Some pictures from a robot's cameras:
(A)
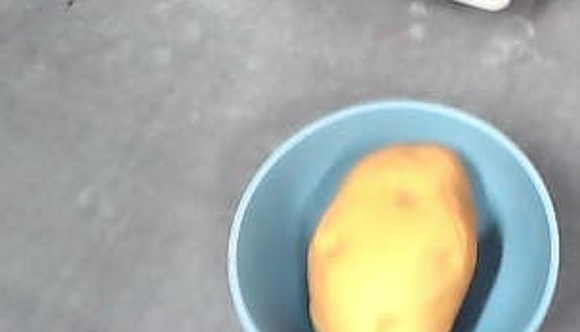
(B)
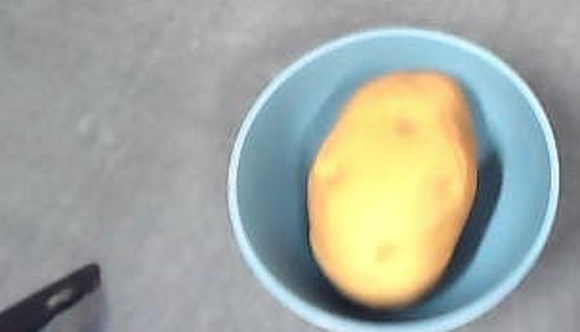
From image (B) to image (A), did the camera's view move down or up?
up
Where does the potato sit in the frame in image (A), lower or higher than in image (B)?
lower
